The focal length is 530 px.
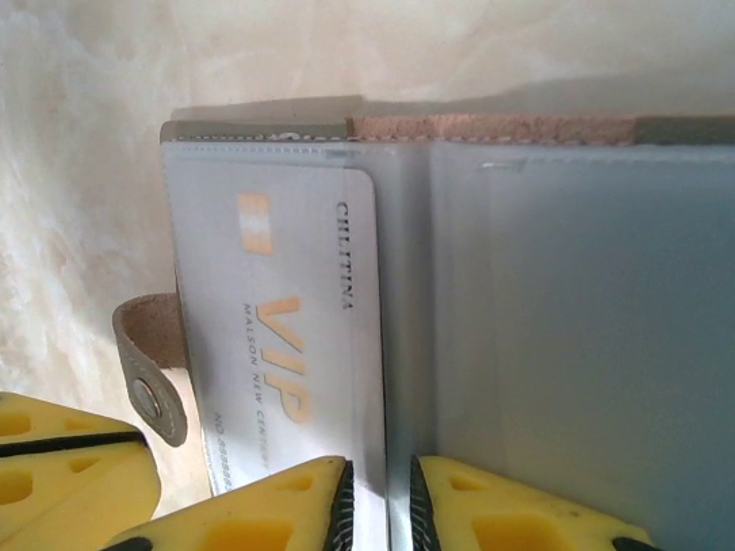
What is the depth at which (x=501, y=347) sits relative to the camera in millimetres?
75

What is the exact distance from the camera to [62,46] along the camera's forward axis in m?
0.15

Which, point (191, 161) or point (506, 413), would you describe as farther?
point (191, 161)

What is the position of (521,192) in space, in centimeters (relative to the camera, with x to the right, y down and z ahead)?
(2.0, -1.1, 6.8)

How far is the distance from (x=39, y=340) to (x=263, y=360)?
17.0 cm

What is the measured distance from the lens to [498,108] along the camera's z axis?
2.81 inches

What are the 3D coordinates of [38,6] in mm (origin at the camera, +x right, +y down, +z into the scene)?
(-92, -76, 151)

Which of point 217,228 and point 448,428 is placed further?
point 217,228

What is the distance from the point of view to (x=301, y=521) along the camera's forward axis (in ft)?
0.22

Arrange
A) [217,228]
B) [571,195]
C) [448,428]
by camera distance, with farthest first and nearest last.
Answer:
[217,228], [448,428], [571,195]

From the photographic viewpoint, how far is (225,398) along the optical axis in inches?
4.71

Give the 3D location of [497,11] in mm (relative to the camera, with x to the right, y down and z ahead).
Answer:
(17, -34, 68)

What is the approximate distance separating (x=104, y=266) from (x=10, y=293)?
0.11 meters

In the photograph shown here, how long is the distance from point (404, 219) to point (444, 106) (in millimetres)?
17

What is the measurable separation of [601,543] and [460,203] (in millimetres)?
45

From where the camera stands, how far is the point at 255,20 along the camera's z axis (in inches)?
3.82

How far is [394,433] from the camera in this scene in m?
0.09

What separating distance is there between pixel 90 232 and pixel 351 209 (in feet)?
0.39

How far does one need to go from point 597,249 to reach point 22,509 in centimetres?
10.1

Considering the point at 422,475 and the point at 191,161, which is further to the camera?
the point at 191,161

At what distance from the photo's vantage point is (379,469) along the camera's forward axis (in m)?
0.09

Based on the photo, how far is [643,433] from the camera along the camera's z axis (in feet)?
0.21

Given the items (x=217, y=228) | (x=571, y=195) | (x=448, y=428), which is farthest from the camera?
(x=217, y=228)
